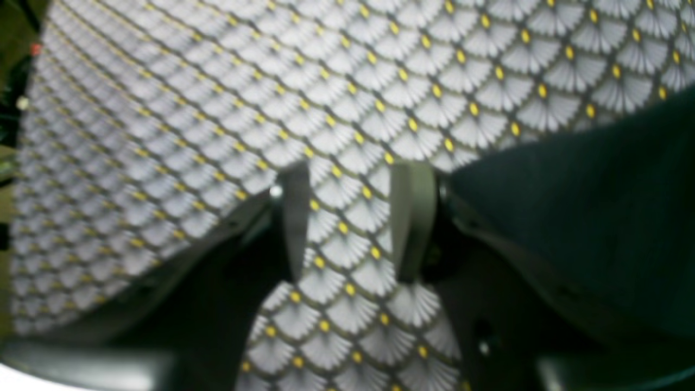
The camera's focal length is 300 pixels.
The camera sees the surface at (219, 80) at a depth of 10.0 inches.
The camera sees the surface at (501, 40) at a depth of 7.6 inches.
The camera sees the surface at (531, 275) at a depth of 2.5 inches.
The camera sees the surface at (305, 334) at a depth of 7.5 inches.
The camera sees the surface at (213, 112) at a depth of 9.8 inches.
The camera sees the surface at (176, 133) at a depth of 10.1 inches.
